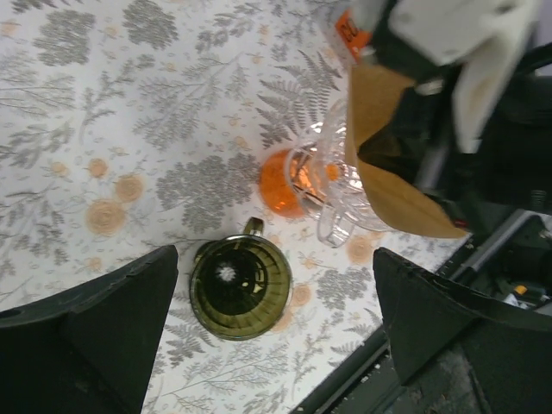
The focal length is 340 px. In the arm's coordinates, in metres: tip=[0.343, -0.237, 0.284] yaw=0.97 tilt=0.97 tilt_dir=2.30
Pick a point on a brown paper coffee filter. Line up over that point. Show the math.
Brown paper coffee filter: pixel (428, 217)
Spot straight below the gripper: (200, 239)
Gap right in the picture: about 0.104 m
Gap up in the picture: about 0.019 m
Picture right, in the arm's axes = (cos(yaw), sin(yaw)) = (cos(0.97), sin(0.97)) = (0.565, 0.825)
Picture up, in the arm's axes = (-sin(yaw), cos(yaw)) = (-0.825, 0.565)
Move = gap right * picture right + gap up * picture up = 0.104 * (0.565, 0.825) + 0.019 * (-0.825, 0.565) = (0.043, 0.097) m
Target = tip + move = (0.343, -0.237) + (0.043, 0.097) = (0.386, -0.140) m
Length of the move = sqrt(0.043^2 + 0.097^2) = 0.106 m
Lined up already (within 0.02 m)? 0.106 >= 0.02, so no
